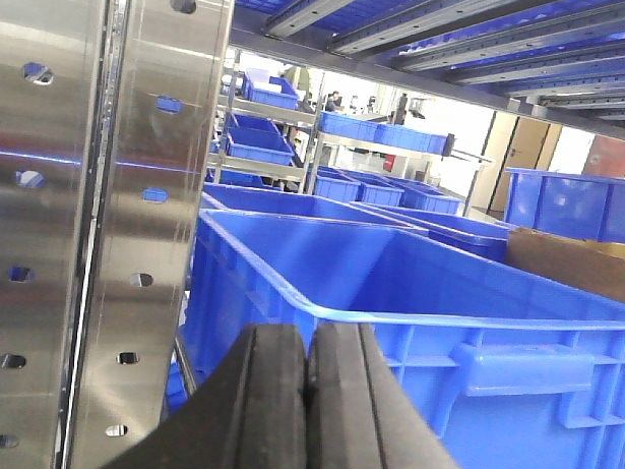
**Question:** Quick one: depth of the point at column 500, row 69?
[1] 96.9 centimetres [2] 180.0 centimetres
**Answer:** [1]

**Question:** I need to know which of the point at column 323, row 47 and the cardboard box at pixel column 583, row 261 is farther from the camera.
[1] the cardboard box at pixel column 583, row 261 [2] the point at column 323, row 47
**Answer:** [2]

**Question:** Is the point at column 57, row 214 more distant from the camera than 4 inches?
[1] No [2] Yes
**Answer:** [2]

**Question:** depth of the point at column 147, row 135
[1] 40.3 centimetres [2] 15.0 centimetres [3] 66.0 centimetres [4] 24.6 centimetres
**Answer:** [4]

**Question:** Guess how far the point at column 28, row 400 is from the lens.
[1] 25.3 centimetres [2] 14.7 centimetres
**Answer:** [1]

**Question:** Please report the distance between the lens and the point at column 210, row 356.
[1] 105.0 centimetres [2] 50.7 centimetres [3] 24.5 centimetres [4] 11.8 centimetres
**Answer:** [2]

